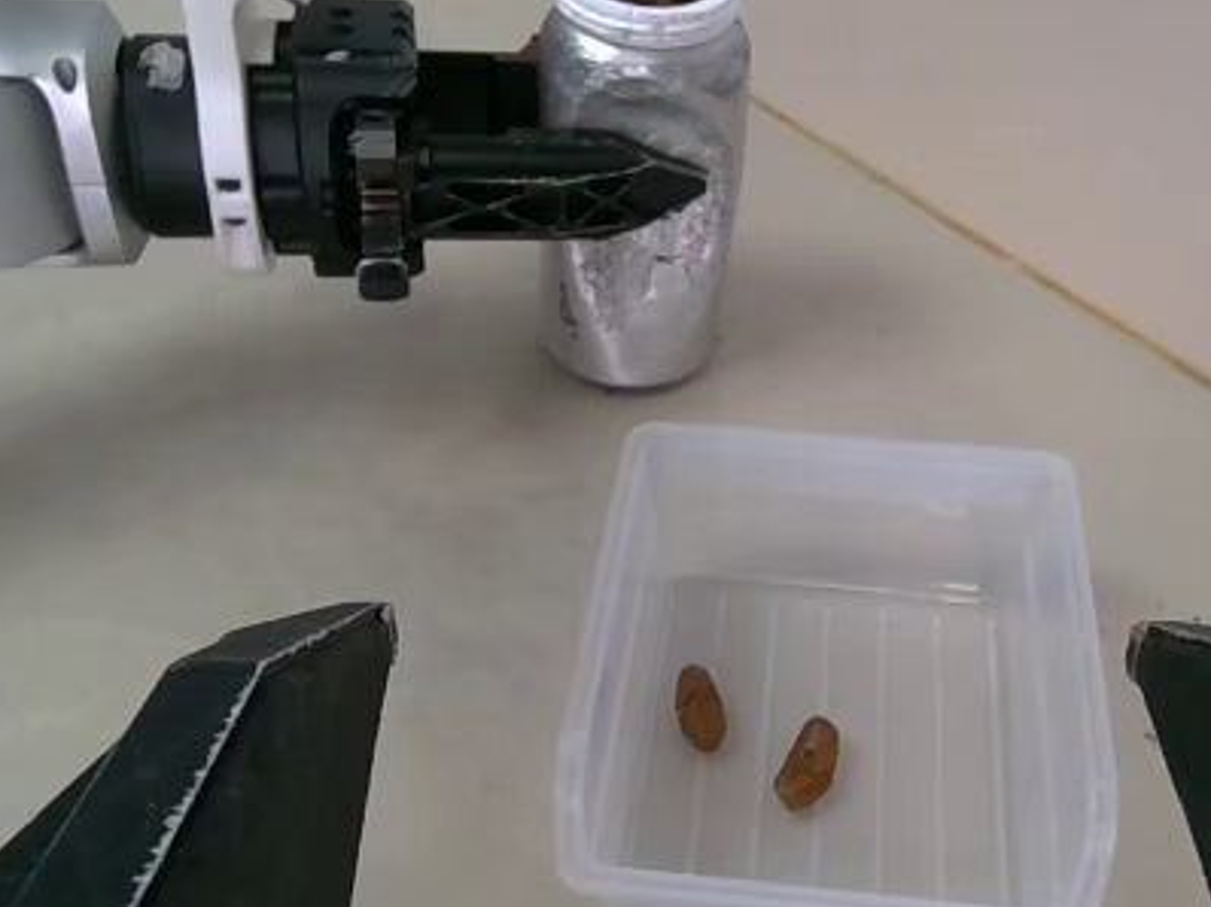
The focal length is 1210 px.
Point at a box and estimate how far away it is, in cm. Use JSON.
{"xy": [832, 698], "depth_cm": 27.4}
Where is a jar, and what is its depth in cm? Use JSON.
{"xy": [646, 296], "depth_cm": 32.0}
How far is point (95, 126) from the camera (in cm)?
26.4
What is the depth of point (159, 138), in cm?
27.1
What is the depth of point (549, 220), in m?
0.288
